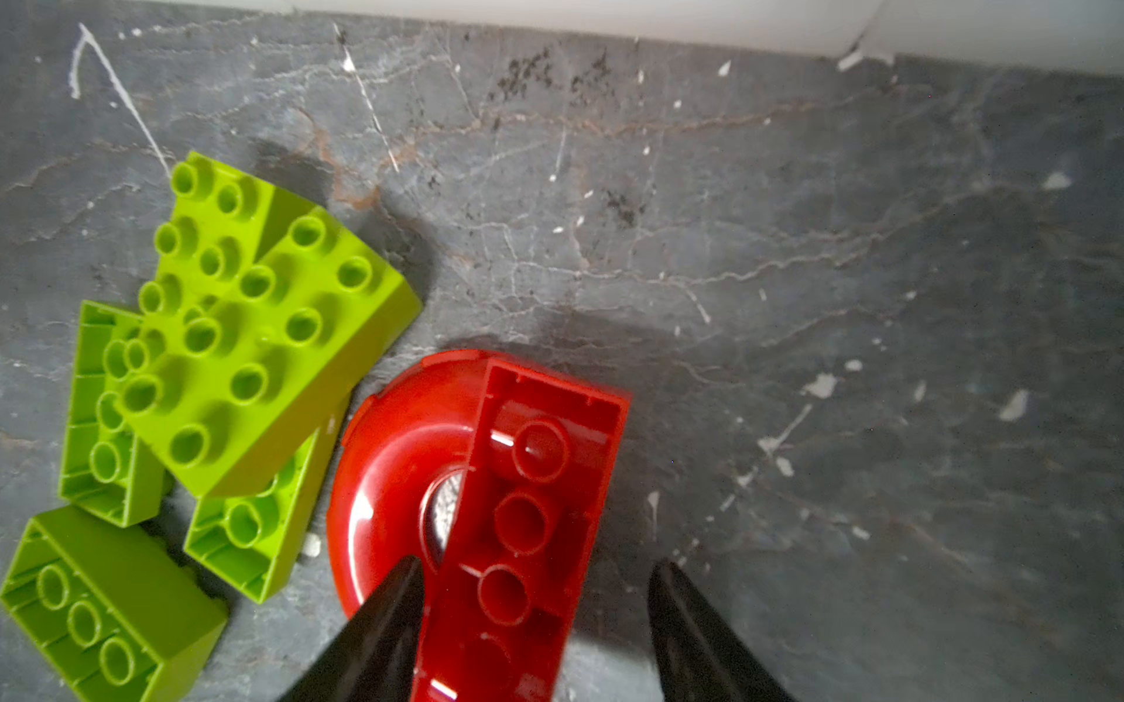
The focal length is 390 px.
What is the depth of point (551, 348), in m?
0.11
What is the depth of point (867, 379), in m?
0.09
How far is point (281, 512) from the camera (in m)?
0.12
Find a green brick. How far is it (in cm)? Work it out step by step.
Location: (111, 481)
Edge pixels: (106, 521), (133, 312)
Size in the image = sqrt((133 - 106)^2 + (521 - 312)^2) = 211 px
True size: about 6.4 cm
Depth = focal length * true size / size in the image = 390 * 6.4 / 211 = 11.8 cm
